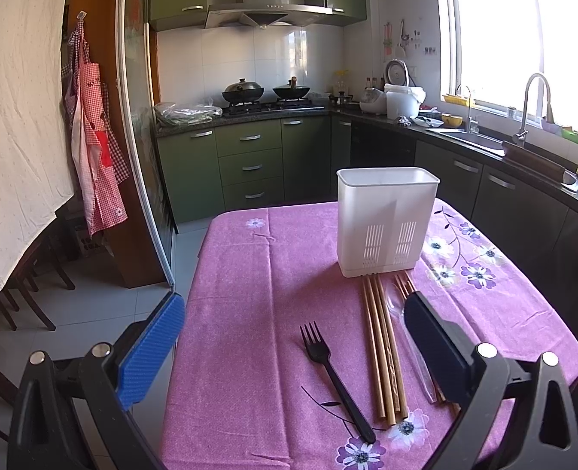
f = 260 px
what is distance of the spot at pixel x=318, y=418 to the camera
8.9 in

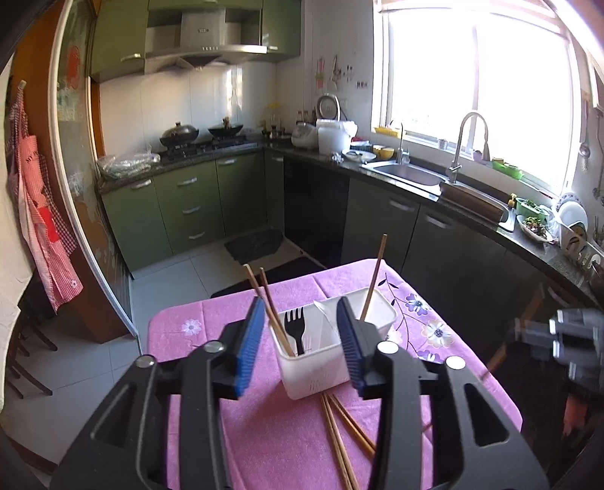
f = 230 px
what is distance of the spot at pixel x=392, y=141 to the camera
55.2 in

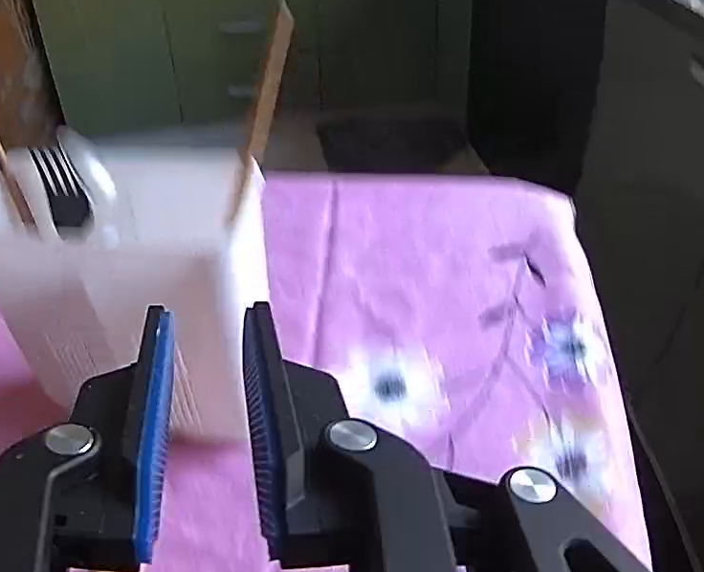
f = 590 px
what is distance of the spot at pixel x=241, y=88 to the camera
71.8 in

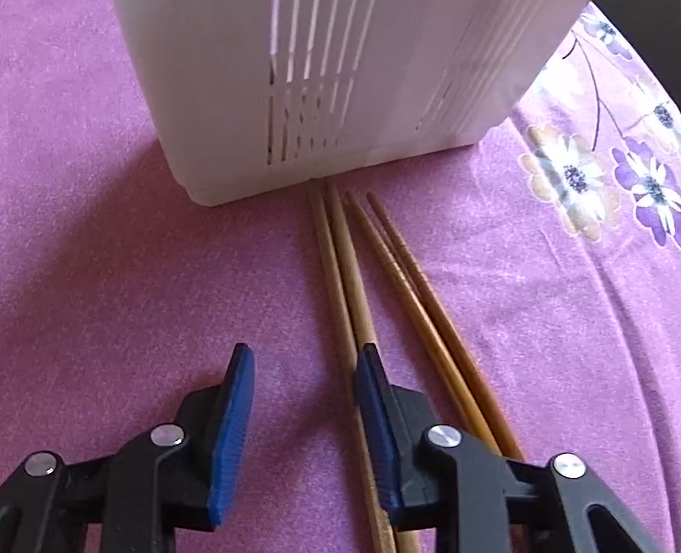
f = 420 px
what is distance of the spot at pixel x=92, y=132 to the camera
5.9 in

